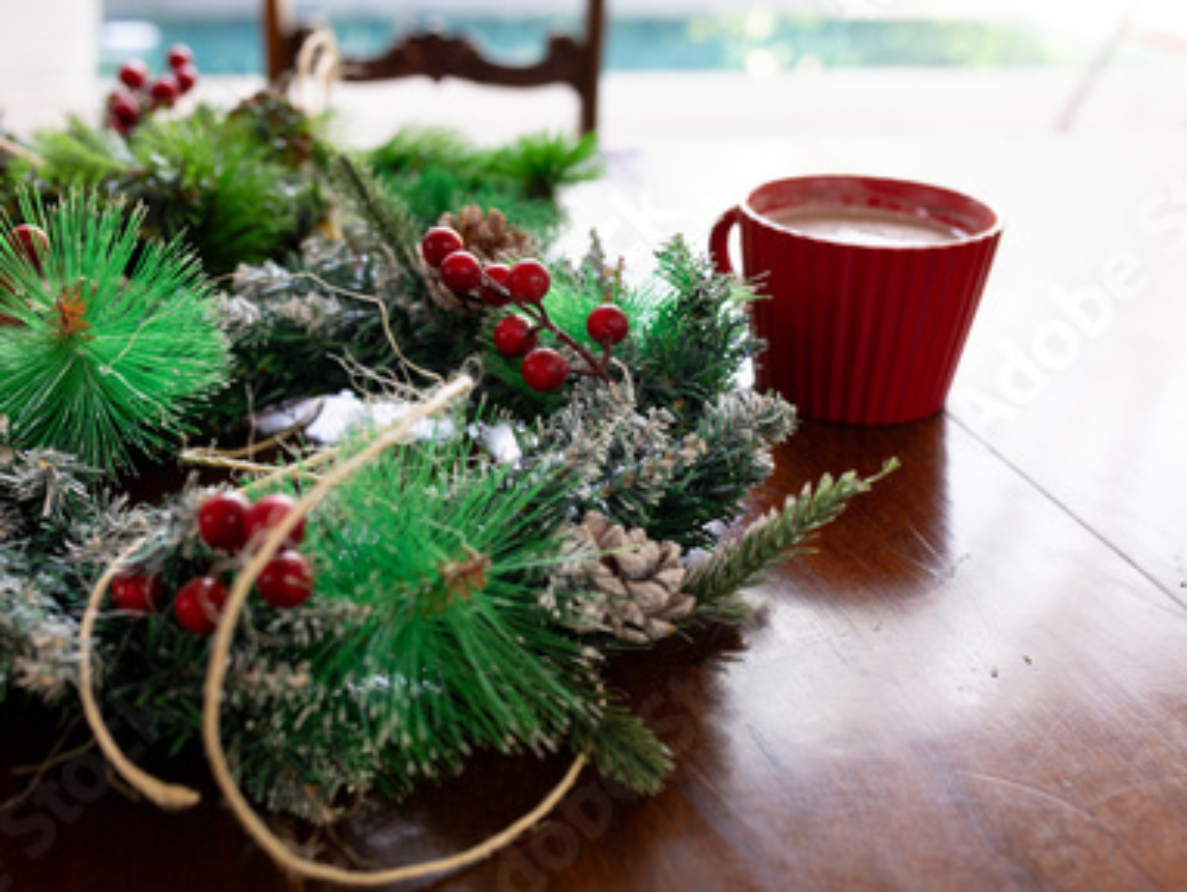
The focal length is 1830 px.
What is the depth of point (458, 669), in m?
0.572
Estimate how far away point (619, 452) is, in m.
0.632
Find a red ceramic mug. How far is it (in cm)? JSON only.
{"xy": [862, 290], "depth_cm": 75.2}
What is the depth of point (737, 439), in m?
0.643
